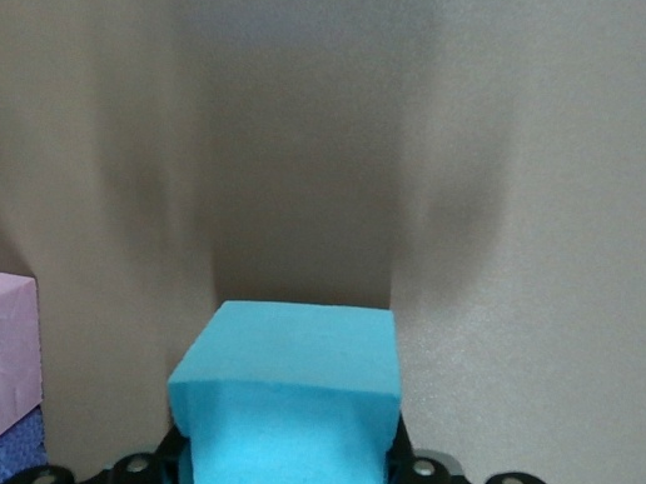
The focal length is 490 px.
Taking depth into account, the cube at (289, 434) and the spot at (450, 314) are eight centimetres apart.
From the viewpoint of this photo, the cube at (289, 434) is twelve centimetres away.
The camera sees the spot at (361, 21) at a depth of sixteen centimetres.
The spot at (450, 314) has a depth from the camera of eighteen centimetres.
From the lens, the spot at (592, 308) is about seventeen centimetres away.
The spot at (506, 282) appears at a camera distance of seventeen centimetres.
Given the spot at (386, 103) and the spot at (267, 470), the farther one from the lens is the spot at (386, 103).
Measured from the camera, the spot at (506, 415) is eighteen centimetres away.
